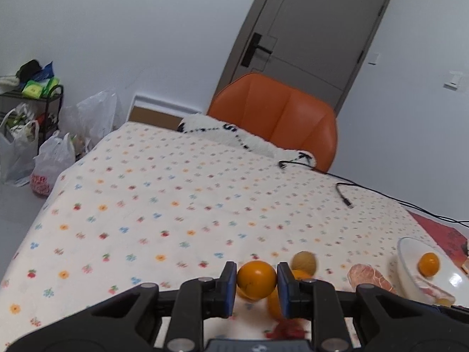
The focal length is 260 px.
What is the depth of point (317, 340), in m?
0.063
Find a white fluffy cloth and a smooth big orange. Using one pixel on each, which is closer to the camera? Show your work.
White fluffy cloth: pixel (206, 127), depth: about 80.5 cm
Smooth big orange: pixel (256, 275), depth: about 14.3 cm
Depths: 14.3 < 80.5
Closer to the camera: smooth big orange
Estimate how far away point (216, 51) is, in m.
1.389
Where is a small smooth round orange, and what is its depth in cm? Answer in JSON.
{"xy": [428, 264], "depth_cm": 33.7}
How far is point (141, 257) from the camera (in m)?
0.190
